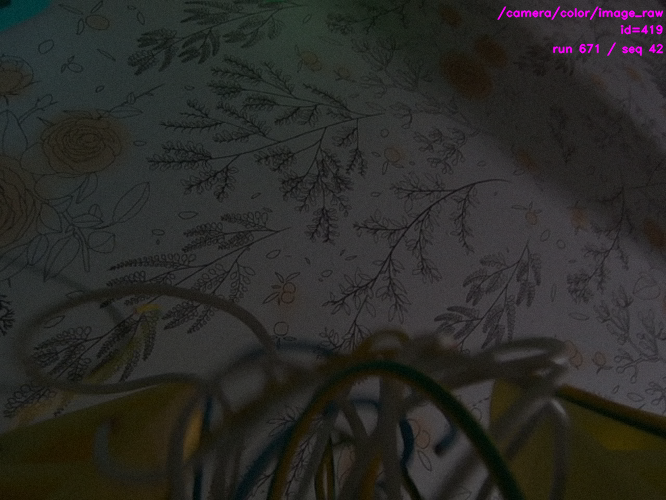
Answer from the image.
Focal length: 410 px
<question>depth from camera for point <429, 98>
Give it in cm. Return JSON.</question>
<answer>{"value_cm": 24}</answer>
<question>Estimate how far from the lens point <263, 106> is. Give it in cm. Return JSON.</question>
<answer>{"value_cm": 19}</answer>
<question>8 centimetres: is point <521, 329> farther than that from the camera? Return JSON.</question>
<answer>{"value": true}</answer>
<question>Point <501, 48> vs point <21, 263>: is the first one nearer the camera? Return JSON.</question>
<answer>{"value": false}</answer>
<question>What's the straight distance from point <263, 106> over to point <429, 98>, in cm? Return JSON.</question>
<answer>{"value_cm": 10}</answer>
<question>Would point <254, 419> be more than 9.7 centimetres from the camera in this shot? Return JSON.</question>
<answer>{"value": true}</answer>
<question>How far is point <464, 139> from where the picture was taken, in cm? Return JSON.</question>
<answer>{"value_cm": 24}</answer>
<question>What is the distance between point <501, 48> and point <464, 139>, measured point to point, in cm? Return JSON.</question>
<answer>{"value_cm": 10}</answer>
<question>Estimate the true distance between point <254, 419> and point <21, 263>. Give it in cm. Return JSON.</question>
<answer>{"value_cm": 9}</answer>
